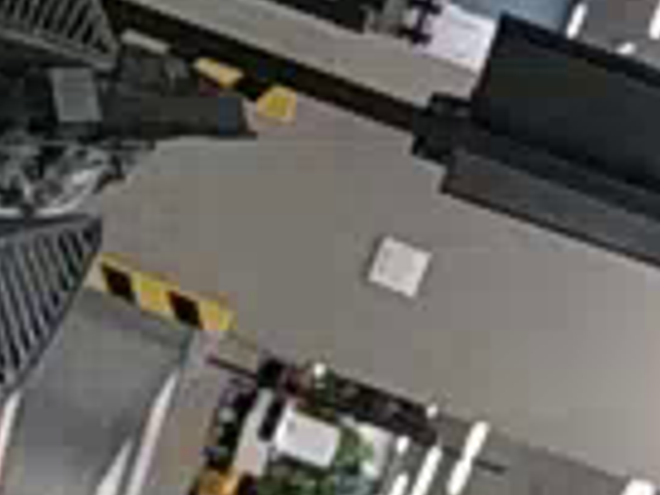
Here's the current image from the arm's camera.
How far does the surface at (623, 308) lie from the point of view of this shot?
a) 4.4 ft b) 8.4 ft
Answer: b
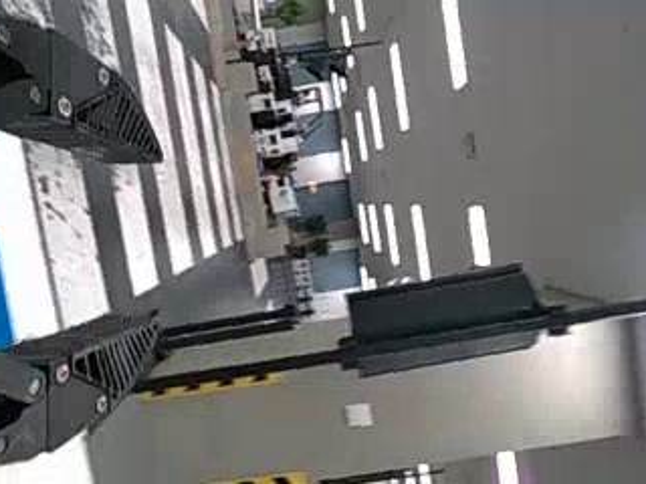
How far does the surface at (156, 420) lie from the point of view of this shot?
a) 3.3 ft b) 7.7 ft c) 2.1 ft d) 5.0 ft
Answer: b
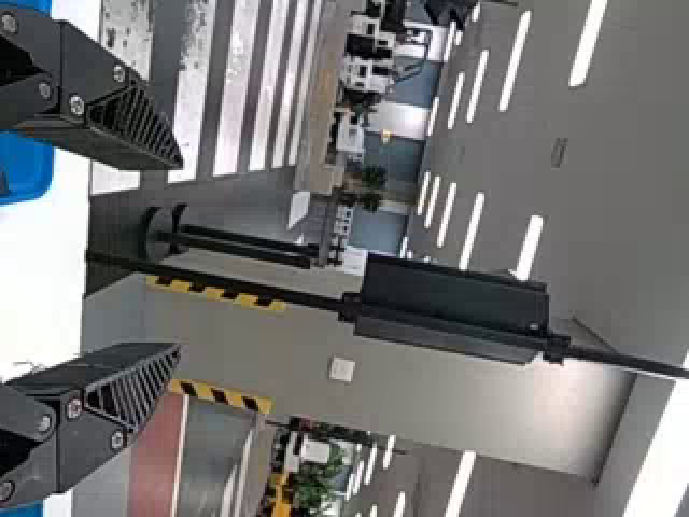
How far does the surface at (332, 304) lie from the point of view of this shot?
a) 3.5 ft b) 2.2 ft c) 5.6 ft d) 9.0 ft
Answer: c
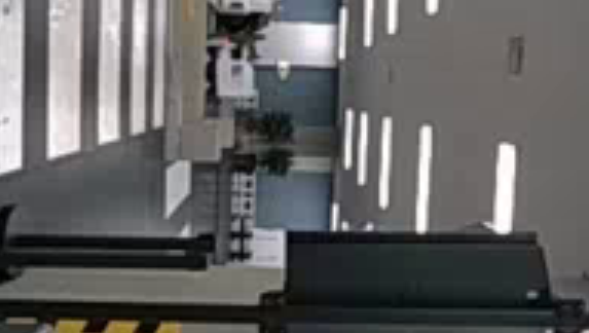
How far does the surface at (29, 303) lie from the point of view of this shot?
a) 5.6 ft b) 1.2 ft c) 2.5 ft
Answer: a
